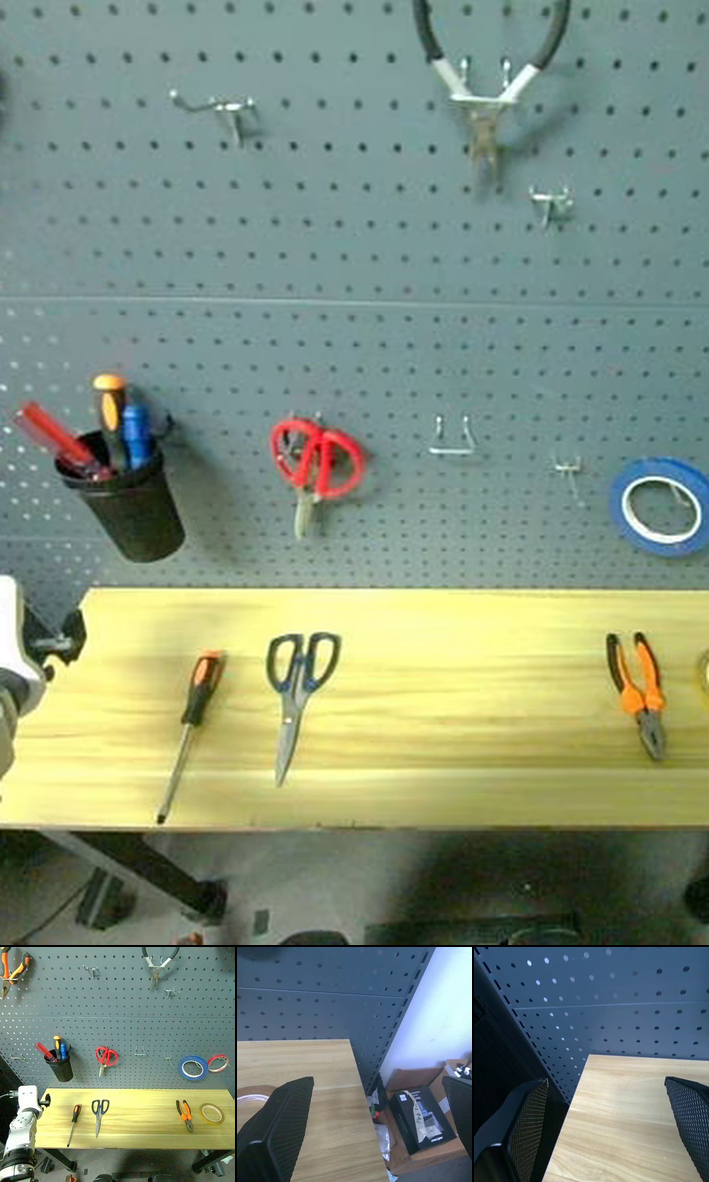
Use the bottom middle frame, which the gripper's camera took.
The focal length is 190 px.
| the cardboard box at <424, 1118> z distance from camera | 72.1 cm |
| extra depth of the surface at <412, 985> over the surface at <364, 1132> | 5.9 cm |
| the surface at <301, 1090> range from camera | 8.5 cm |
